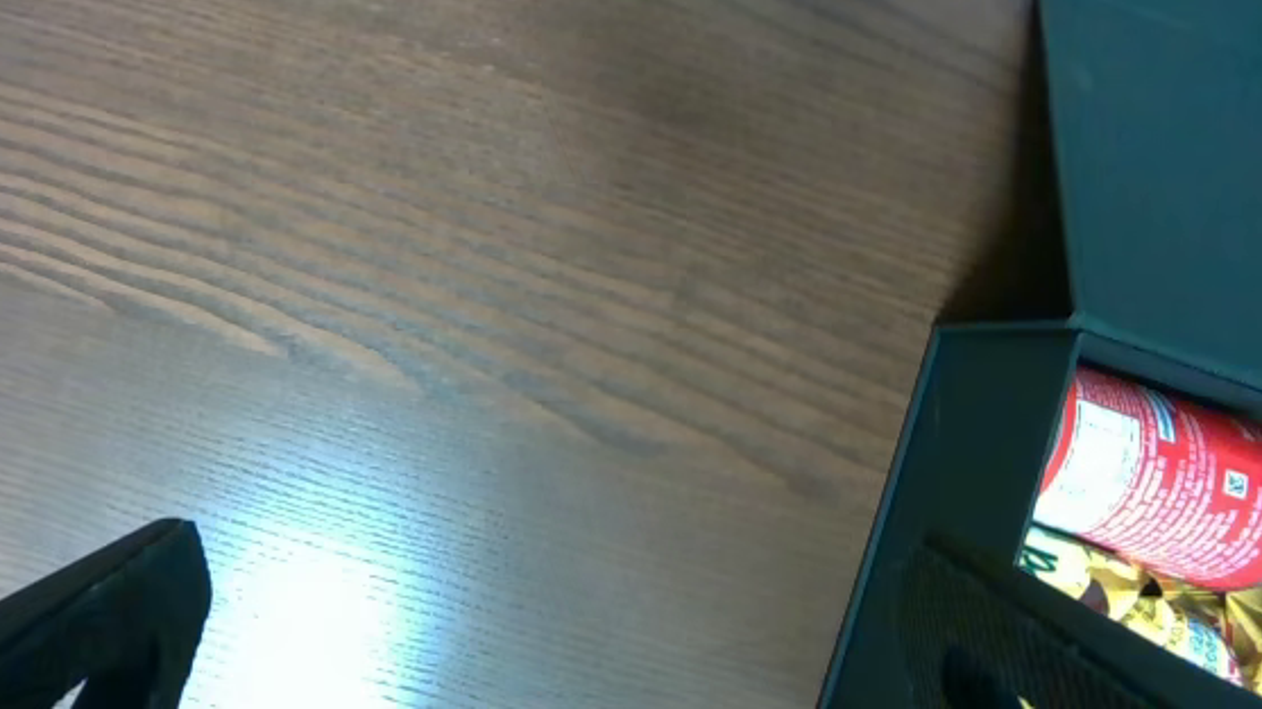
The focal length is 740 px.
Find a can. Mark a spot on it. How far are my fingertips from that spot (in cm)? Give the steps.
Where the fingertips would meet: at (539, 562), depth: about 9.5 cm
Can: at (1154, 485), depth: about 25.5 cm
Ahead = object depth - fingertip depth = 25.5 - 9.5 = 16.0 cm
Right of the fingertips: about 21.4 cm
Down from the fingertips: about 3.1 cm
Distance = sqrt(ahead^2 + right^2 + down^2) = sqrt(16.0^2 + 21.4^2 + 3.1^2) = 26.9 cm
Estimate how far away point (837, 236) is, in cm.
32.1
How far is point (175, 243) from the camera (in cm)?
31.0
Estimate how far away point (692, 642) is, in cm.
31.2
